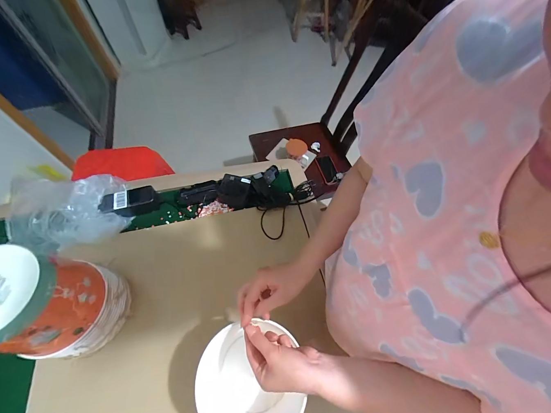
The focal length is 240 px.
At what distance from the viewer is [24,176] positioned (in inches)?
35.95

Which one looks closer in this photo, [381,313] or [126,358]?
[381,313]

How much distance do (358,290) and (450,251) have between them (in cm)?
13.7

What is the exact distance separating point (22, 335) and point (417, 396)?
515 mm

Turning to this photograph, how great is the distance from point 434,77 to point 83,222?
2.318ft

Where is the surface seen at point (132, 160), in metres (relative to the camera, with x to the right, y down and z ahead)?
(-0.578, -0.184, 0.969)

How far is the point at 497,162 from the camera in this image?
0.566 ft

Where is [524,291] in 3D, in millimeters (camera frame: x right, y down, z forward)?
(183, 63, 176)

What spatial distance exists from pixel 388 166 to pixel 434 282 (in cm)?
12.9

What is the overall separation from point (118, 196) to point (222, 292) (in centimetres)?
35.7

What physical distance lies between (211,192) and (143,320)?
0.34m

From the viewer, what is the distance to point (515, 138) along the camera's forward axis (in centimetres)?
16.3

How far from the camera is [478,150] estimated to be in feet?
0.60

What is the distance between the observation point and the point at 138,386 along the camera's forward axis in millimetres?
480

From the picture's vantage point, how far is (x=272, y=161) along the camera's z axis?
73.2 centimetres

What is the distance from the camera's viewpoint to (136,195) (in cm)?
62.4

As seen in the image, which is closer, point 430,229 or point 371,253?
point 430,229

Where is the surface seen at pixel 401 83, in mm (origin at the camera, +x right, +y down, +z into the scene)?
(122, -119, 232)

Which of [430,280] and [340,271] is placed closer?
[430,280]

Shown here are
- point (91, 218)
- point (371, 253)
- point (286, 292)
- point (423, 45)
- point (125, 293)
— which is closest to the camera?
point (423, 45)

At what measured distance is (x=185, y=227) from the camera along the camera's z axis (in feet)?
2.03

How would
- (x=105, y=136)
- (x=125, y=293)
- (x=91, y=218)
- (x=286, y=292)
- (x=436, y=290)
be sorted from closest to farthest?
(x=436, y=290), (x=286, y=292), (x=125, y=293), (x=91, y=218), (x=105, y=136)

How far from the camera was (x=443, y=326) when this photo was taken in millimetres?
232
